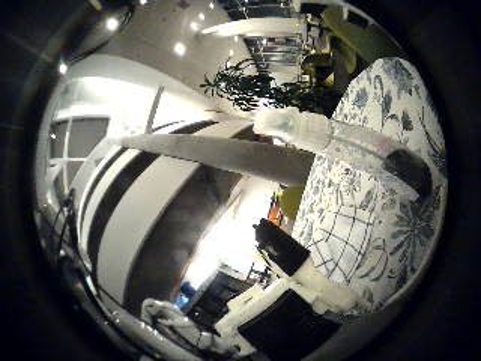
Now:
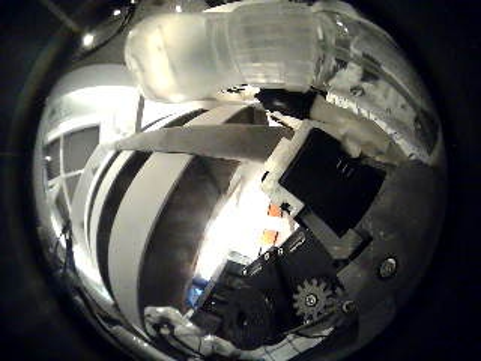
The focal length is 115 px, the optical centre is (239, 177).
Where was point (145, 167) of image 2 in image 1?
[150, 168]
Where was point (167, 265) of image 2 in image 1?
[159, 266]
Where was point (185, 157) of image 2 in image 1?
[192, 164]
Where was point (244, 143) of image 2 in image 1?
[249, 159]
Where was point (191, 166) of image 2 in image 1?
[196, 173]
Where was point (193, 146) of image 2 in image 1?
[200, 155]
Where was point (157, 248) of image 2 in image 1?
[151, 248]
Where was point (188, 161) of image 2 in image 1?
[194, 169]
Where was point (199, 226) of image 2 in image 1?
[195, 233]
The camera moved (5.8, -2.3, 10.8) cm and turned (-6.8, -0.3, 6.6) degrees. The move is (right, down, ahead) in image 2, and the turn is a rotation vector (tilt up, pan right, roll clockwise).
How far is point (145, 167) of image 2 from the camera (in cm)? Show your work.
In image 1: (150, 168)
Lens distortion: too large to triangulate
Depth ≈ 208.4 cm
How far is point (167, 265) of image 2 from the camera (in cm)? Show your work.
In image 1: (159, 266)
Lens distortion: too large to triangulate
Depth ≈ 165.1 cm
